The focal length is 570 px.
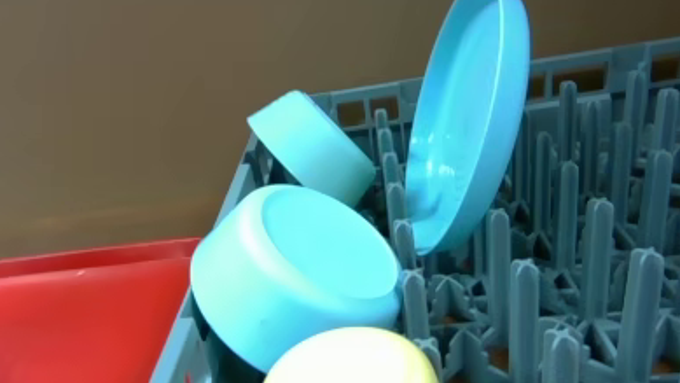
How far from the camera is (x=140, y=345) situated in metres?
0.399

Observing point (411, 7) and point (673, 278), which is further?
point (411, 7)

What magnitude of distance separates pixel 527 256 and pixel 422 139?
12.4 cm

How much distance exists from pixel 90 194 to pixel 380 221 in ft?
1.203

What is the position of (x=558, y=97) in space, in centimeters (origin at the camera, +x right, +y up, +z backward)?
(19.8, 8.7, -56.2)

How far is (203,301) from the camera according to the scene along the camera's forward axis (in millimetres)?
269

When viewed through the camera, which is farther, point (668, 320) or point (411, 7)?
point (411, 7)

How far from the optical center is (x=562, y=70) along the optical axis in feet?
1.817

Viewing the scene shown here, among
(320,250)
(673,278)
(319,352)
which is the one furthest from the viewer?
(673,278)

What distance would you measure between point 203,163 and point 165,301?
213mm

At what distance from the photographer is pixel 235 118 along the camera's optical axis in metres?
0.601

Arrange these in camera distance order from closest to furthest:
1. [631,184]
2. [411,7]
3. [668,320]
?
1. [668,320]
2. [631,184]
3. [411,7]

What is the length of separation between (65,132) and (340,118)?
1.016ft

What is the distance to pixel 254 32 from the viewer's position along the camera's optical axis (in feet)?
1.854

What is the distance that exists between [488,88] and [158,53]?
1.114 ft

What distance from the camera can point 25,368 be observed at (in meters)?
0.390

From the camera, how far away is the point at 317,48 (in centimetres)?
57.2

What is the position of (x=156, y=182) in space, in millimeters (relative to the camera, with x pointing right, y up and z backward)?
(-212, 10, -632)

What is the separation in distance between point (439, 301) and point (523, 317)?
0.301 ft

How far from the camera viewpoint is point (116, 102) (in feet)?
1.940

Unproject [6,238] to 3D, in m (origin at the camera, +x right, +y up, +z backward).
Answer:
(-0.389, -0.055, -0.610)

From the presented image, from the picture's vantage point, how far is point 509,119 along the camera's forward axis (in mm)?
302

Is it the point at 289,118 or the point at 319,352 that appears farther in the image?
the point at 289,118
